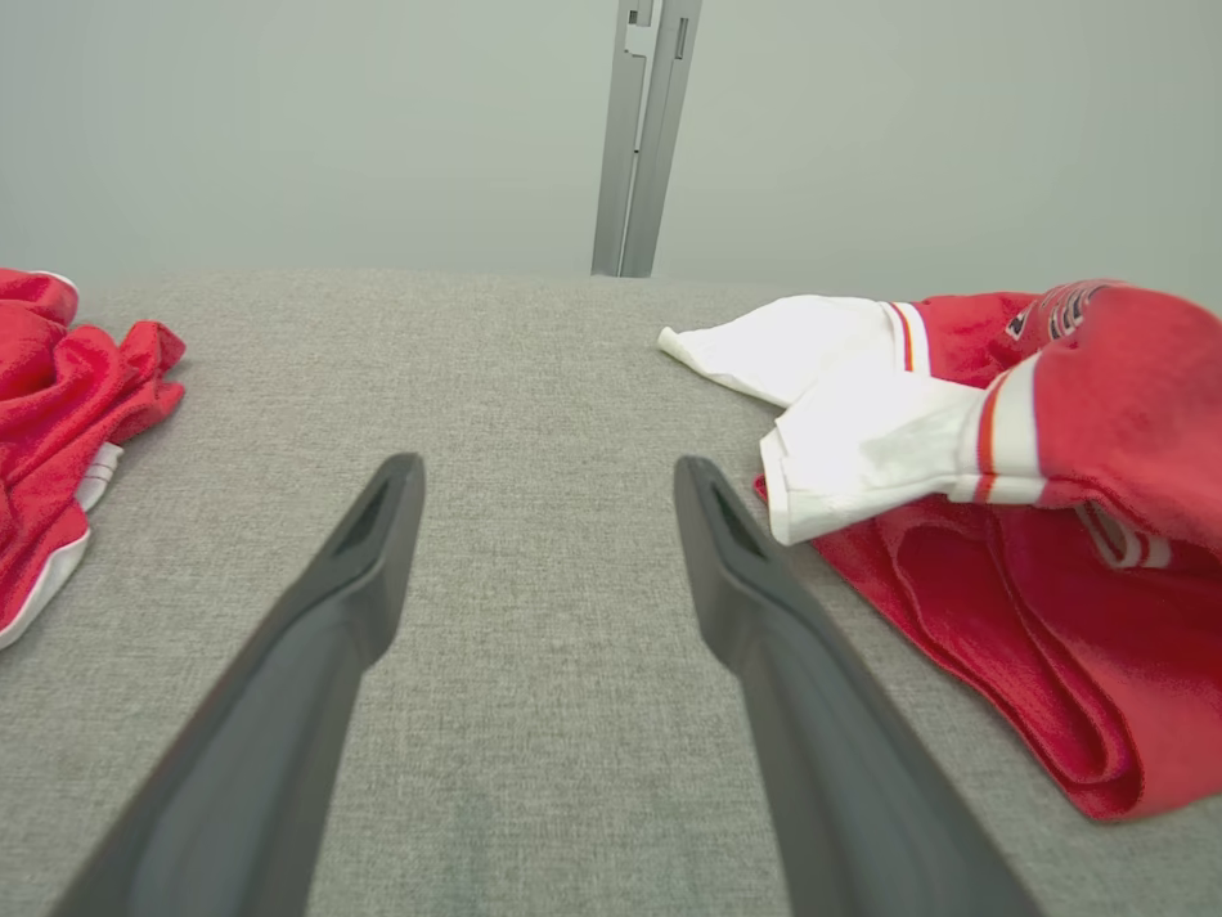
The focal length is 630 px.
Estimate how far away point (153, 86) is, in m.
0.608
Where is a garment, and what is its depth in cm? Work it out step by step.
Position in the image: (1041, 473)
Edge pixels: (905, 632), (1196, 306)
Span in pixels = √((1196 − 905)² + (632 − 306)²) = 437 px
Actual span ≈ 11.9 cm
Distance = focal length × actual span ÷ span in pixels = 630 × 11.9 ÷ 437 = 17.2 cm
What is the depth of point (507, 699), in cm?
17.8
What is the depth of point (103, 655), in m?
0.182
